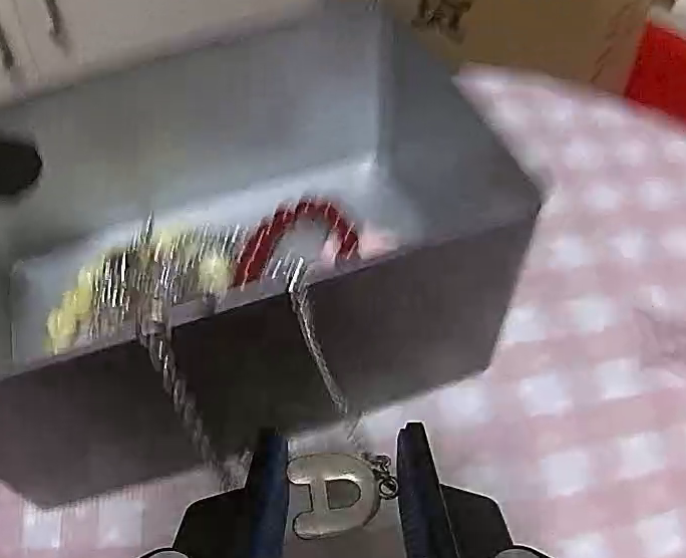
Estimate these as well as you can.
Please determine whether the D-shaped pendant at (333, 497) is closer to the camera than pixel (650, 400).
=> Yes.
